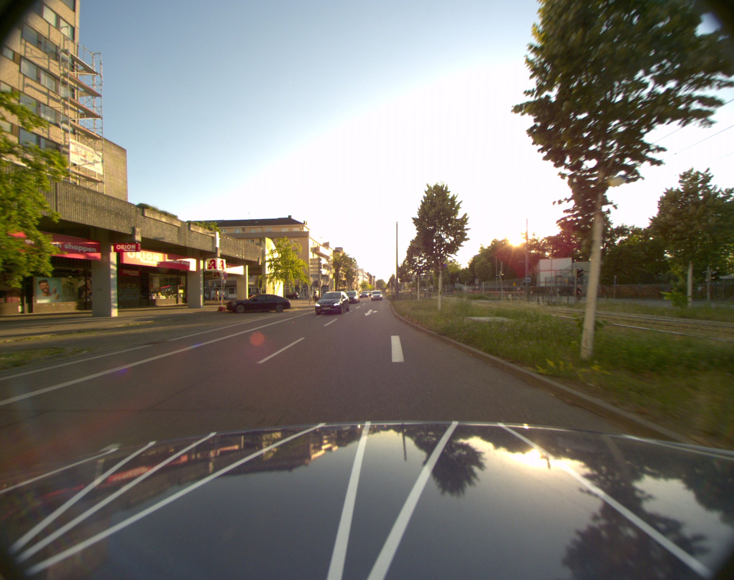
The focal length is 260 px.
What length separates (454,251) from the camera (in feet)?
46.5

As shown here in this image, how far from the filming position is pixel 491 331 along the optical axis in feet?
23.8

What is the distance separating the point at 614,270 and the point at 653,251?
27.2m

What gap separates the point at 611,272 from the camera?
42.4m

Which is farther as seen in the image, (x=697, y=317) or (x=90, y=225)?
(x=90, y=225)

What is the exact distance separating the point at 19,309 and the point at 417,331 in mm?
23162

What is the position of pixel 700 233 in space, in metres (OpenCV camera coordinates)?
(16.49, -2.94, 12.79)

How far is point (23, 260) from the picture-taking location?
7464mm

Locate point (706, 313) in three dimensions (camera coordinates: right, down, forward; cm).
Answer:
(1457, 87, 1112)

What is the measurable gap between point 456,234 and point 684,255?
1181 centimetres

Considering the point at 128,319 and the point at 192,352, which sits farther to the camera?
the point at 128,319

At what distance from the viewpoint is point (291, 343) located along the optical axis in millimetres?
8380

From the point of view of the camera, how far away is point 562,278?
60.3 m

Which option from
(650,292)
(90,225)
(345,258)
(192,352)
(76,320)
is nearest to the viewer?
(192,352)

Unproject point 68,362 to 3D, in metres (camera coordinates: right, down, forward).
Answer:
(-8.02, 1.86, 6.91)

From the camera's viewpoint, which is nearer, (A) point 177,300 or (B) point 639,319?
(B) point 639,319

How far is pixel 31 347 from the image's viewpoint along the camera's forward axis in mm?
8342

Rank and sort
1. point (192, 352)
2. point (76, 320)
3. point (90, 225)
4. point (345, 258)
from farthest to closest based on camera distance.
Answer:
1. point (345, 258)
2. point (76, 320)
3. point (90, 225)
4. point (192, 352)

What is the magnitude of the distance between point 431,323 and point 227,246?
21.5 metres

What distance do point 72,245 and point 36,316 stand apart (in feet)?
20.3

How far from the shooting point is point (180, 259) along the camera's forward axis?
792 inches

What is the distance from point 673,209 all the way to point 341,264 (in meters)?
68.8

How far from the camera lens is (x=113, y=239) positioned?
15.0m
